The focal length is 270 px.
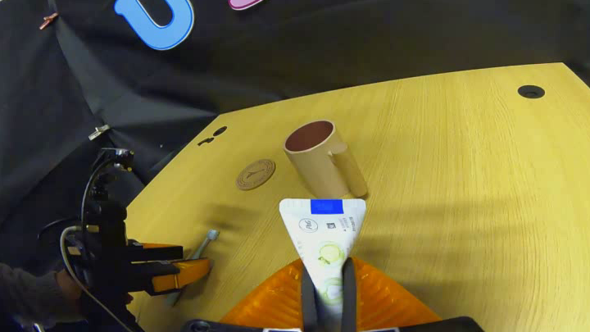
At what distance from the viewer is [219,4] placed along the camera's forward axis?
1.641ft

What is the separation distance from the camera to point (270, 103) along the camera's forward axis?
80.8 cm

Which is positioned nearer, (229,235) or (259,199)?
(229,235)

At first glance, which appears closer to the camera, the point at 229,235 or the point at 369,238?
the point at 369,238

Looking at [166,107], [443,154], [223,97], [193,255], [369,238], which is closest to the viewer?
[369,238]

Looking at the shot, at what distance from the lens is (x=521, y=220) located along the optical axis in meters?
0.196

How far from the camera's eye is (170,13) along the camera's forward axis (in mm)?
547

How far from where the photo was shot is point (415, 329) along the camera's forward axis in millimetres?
66

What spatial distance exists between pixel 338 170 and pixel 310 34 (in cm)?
40.0

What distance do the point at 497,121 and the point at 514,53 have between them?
25.0 cm

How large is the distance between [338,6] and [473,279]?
1.830 feet

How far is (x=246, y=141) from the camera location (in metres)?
0.665

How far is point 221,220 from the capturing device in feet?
1.430

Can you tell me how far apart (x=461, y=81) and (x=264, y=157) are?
0.458 metres

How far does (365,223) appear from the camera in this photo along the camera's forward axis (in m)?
0.305

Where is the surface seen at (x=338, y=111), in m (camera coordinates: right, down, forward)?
(0.096, -0.136, 0.570)

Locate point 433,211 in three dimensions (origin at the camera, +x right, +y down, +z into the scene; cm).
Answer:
(15.5, 6.2, 27.0)

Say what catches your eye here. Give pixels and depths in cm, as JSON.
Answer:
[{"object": "paste", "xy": [324, 234], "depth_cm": 13.4}]
